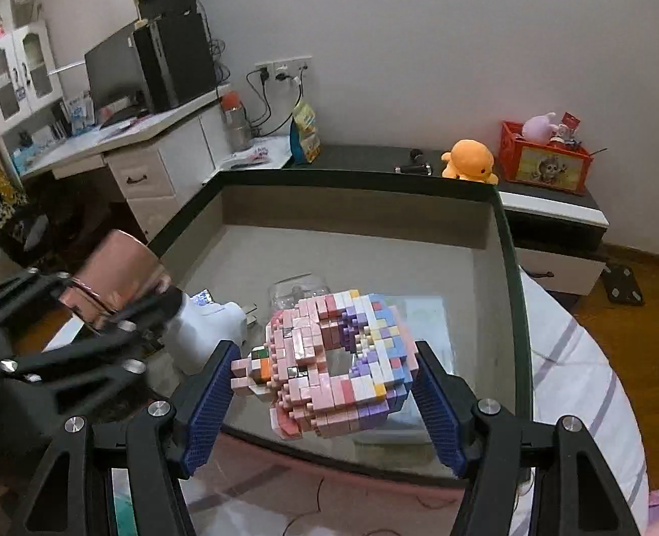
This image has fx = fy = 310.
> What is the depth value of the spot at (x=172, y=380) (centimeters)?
19.1
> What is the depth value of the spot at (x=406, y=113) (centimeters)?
106.0
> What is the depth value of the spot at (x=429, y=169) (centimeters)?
94.8
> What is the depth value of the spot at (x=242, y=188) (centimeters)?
30.7
